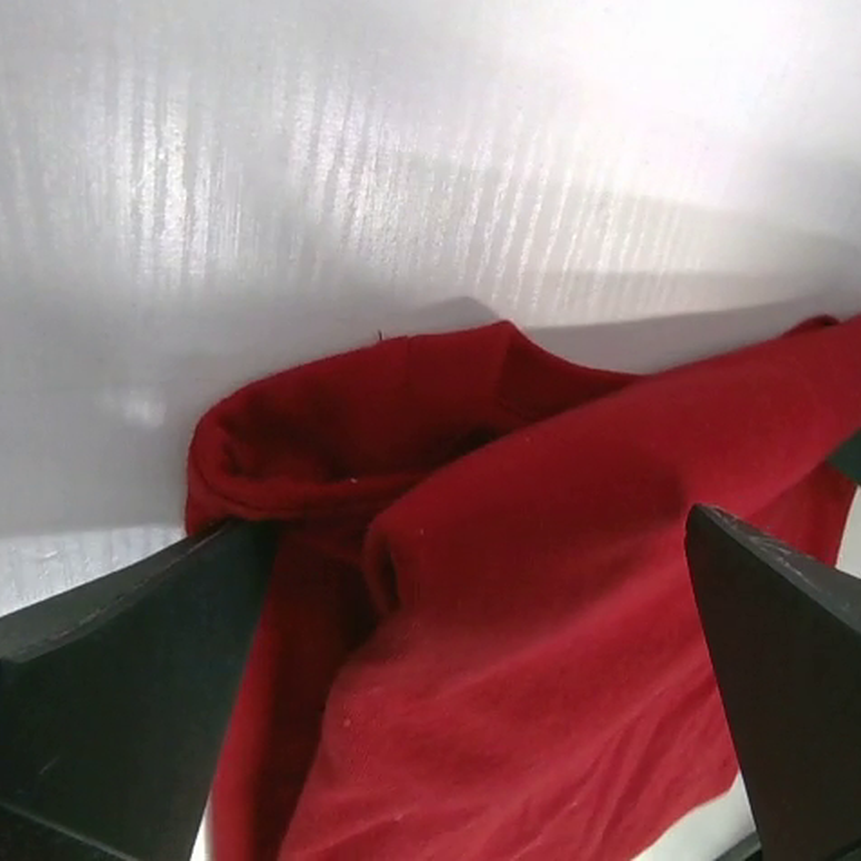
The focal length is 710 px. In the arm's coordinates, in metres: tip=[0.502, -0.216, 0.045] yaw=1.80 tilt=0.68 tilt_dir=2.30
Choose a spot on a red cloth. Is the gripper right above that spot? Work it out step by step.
Red cloth: pixel (480, 681)
Where the gripper would land: (474, 519)
Gap right in the picture ~ -0.008 m
Gap up in the picture ~ -0.033 m
Picture right, in the arm's axes = (cos(yaw), sin(yaw)) = (cos(1.80), sin(1.80)) = (-0.227, 0.974)
Picture up, in the arm's axes = (-sin(yaw), cos(yaw)) = (-0.974, -0.227)
Move = gap right * picture right + gap up * picture up = -0.008 * (-0.227, 0.974) + (-0.033) * (-0.974, -0.227) = (0.034, 0.000) m
New position = tip + move = (0.502, -0.216) + (0.034, 0.000) = (0.536, -0.216) m
Distance to move = sqrt(0.034**2 + 0.000**2) = 0.034 m
Lined up (within 0.02 m)? 0.034 >= 0.02, so no
